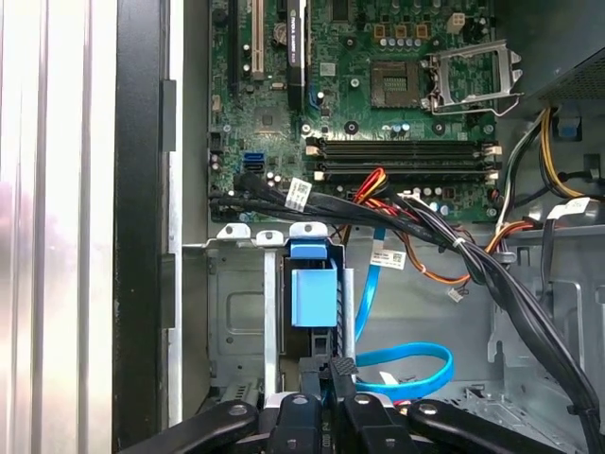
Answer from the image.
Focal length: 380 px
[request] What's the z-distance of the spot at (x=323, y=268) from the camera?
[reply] 0.182 m
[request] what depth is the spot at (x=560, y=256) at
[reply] 0.243 m
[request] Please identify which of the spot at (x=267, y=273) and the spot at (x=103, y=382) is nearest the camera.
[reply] the spot at (x=267, y=273)
